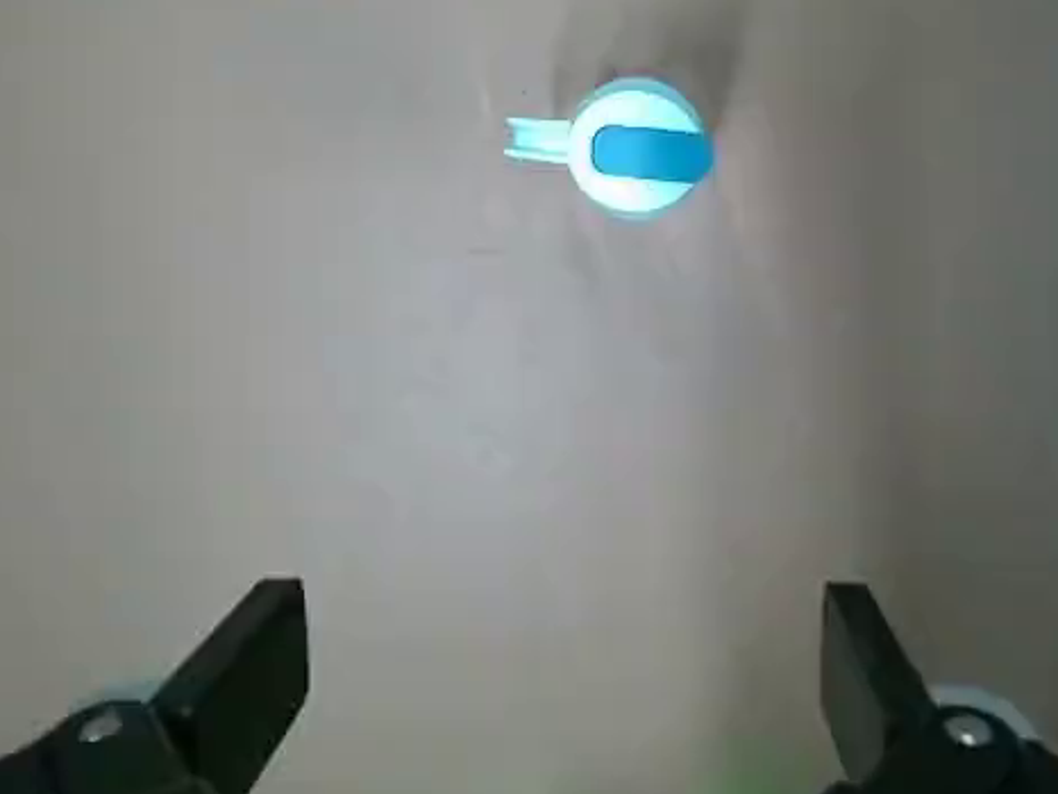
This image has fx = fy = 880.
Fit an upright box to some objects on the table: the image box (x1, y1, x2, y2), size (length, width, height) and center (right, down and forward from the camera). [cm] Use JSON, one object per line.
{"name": "light blue plastic cup", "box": [504, 77, 713, 218], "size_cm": [9.5, 6.1, 19.4], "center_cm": [4.5, -13.5, 47.2]}

